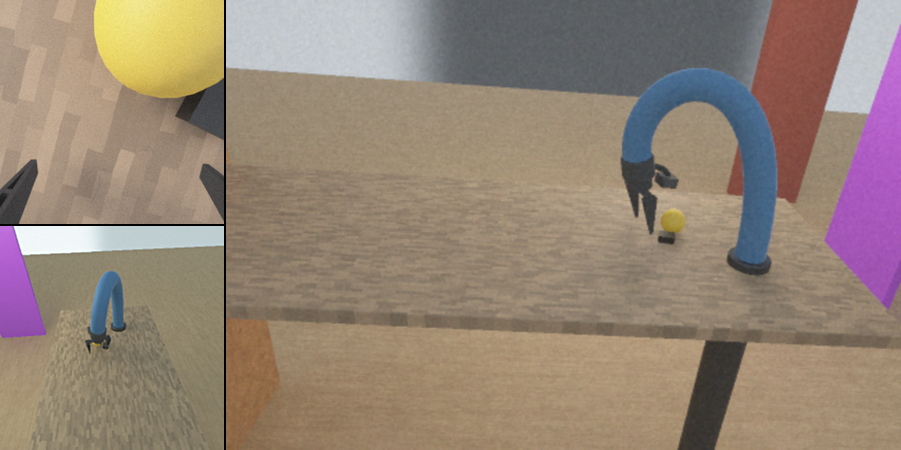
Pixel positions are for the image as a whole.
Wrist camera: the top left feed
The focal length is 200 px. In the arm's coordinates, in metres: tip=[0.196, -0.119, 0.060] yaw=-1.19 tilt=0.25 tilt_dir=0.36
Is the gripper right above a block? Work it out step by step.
Block: pixel (223, 106)
Where the gripper would land: (116, 157)
Error right in the image ≈ 0.046 m
Error up in the image ≈ 0.032 m
Image right, in the arm's axes = (cos(yaw), sin(yaw)) = (cos(-1.19), sin(-1.19)) = (0.372, -0.928)
Image up, in the arm's axes = (-sin(yaw), cos(yaw)) = (0.928, 0.372)
Move = error right × image right + error up × image up = 0.046 × (0.372, -0.928) + 0.032 × (0.928, 0.372) = (0.047, -0.031) m
New position = tip + move = (0.196, -0.119) + (0.047, -0.031) = (0.243, -0.150) m
Length of the move = √(0.047² + (-0.031)²) = 0.056 m
Lined up (within 0.02 m)? 0.056 ≥ 0.02, so no
